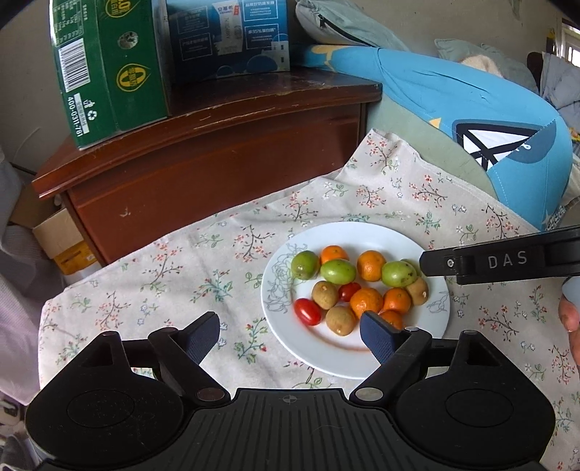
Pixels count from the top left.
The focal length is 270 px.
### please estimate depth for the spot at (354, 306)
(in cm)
25cm

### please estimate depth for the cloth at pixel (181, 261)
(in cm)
32cm

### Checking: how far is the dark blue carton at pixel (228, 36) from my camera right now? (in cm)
39cm

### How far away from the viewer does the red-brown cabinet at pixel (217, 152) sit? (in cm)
31cm

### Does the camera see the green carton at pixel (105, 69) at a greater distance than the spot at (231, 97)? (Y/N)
N

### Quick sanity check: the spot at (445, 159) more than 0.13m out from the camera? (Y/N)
Y

